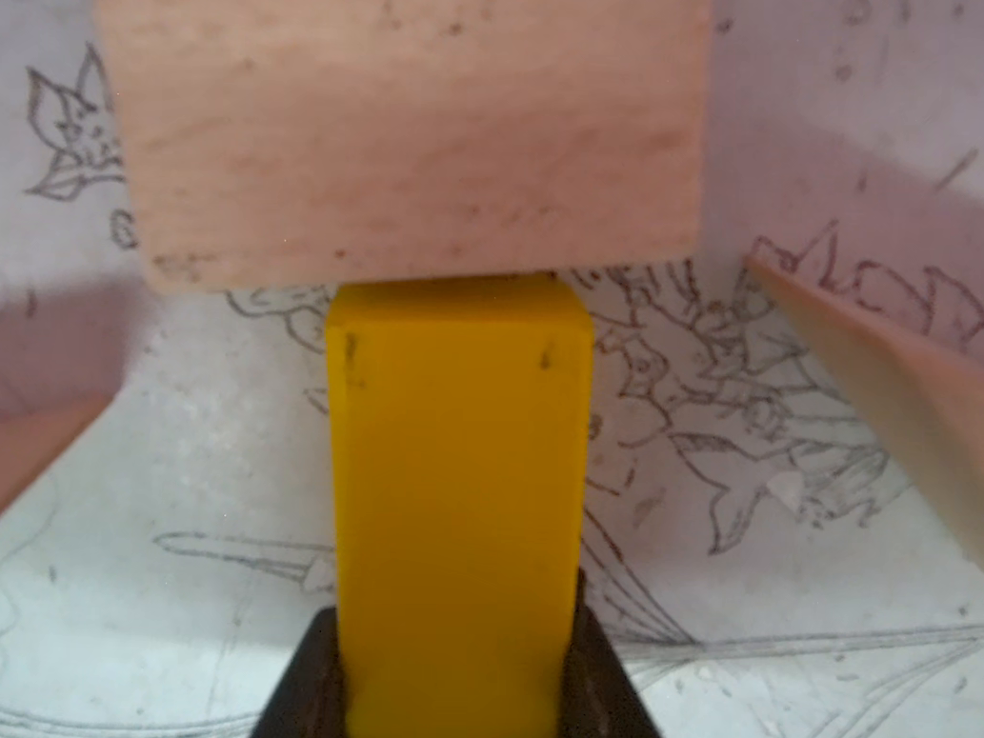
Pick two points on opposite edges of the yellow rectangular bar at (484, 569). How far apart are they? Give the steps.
Real size ≈ 2.9 cm
Edges: (338, 569), (576, 569)
Apparent size = 576 - 338 = 238 px
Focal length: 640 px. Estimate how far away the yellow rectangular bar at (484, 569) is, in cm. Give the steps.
Distance = focal length × real size / apparent size = 640 × 2.9 / 238 = 7.8 cm
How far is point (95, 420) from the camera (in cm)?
8.4
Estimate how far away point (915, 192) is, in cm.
8.1
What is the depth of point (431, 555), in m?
0.078
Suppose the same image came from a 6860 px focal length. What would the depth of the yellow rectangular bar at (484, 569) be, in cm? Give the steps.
Distance = focal length × real size / apparent size = 6860 × 2.9 / 238 = 83.6 cm
